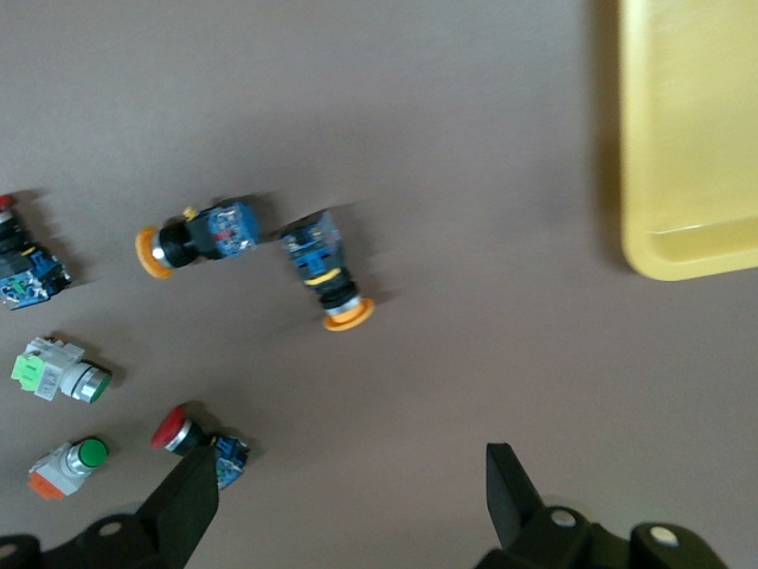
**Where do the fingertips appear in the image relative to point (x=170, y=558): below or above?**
Above

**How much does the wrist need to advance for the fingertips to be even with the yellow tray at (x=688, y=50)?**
Approx. 13.2 centimetres

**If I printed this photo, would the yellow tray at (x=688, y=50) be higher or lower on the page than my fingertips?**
Higher

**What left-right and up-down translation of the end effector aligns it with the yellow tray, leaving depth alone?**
Right 19.8 centimetres, then up 18.8 centimetres

